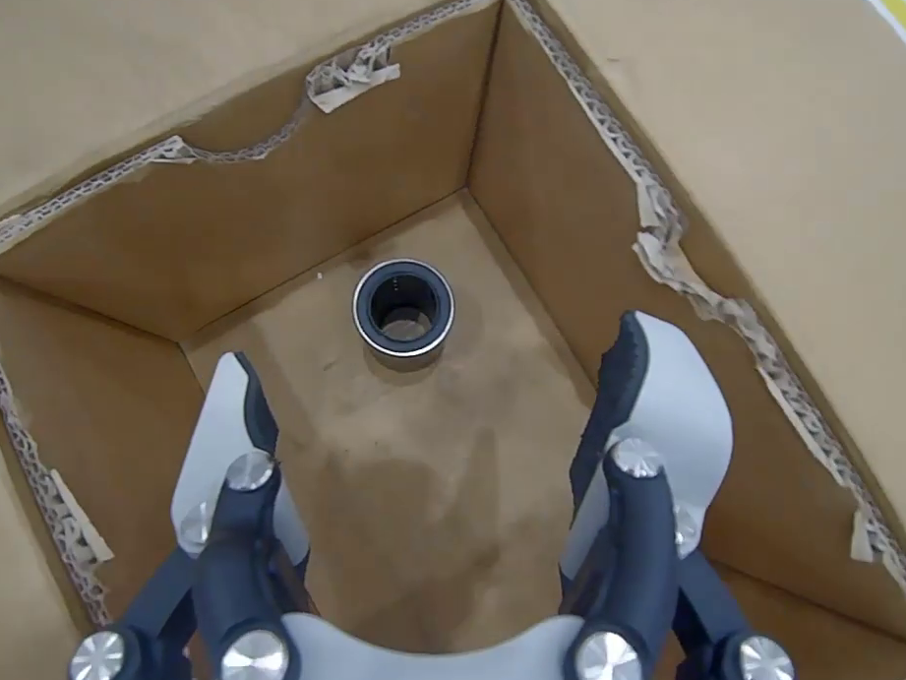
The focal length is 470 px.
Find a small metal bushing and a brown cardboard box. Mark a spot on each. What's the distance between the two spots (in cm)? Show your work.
Small metal bushing: at (401, 303), depth ≈ 26.6 cm
Brown cardboard box: at (677, 119), depth ≈ 16.3 cm
Gap in the image plane ≈ 12.4 cm
Depth gap = 26.6 - 16.3 = 10.3 cm
Distance = √(gap in the image plane² + depth gap²) = √(12.4² + 10.3²) = 16.1 cm
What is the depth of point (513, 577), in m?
0.278
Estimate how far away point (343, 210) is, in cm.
26.2
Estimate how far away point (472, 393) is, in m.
0.298
